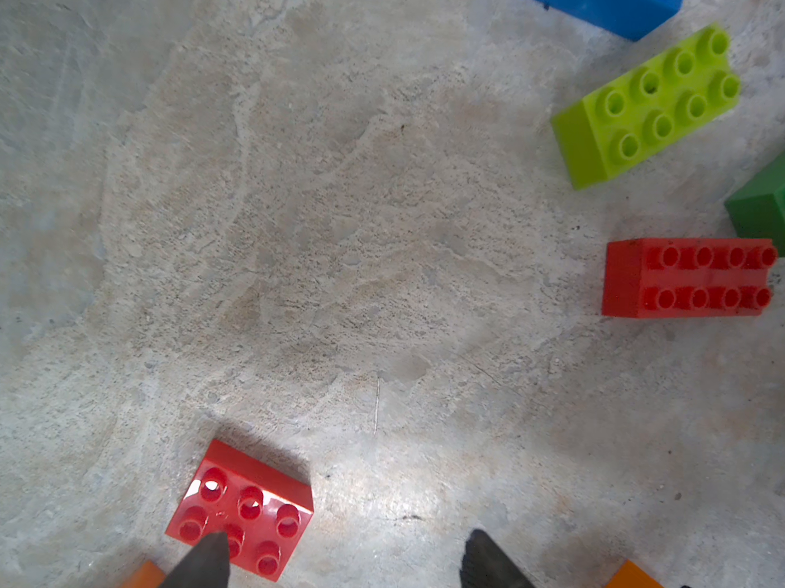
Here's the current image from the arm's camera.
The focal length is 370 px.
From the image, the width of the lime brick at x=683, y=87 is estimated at 0.030 metres.
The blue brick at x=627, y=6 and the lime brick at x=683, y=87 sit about 0.037 metres from each other.
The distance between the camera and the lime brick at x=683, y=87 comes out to 0.146 metres.
